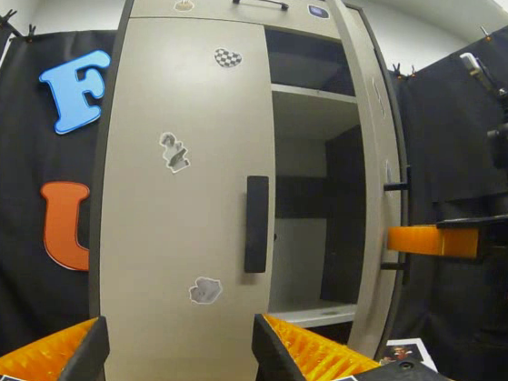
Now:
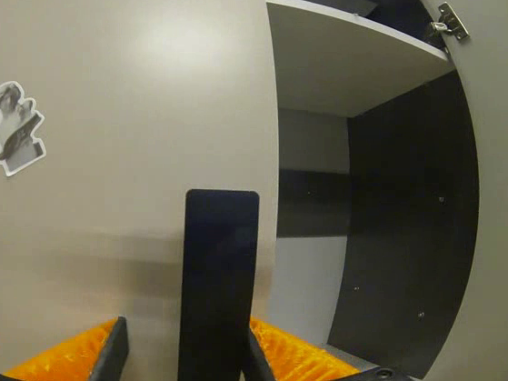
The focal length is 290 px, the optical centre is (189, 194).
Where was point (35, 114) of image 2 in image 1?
[183, 148]
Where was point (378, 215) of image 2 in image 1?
[344, 203]
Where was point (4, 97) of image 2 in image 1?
[167, 139]
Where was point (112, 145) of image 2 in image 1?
[217, 162]
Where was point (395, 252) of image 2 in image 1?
[355, 224]
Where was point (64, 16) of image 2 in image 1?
[186, 102]
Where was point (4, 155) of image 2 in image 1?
[171, 164]
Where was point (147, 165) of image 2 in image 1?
[230, 169]
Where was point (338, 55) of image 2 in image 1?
[311, 110]
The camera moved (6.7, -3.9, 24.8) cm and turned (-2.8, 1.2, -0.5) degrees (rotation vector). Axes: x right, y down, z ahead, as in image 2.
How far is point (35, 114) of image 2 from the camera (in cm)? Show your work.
Same point in image 1: (183, 148)
Lens distortion: too large to triangulate
Depth by eye ≈ 13.5 cm
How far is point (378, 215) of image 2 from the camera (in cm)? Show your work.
Same point in image 1: (344, 203)
Lens distortion: too large to triangulate
Depth by eye ≈ 36.0 cm
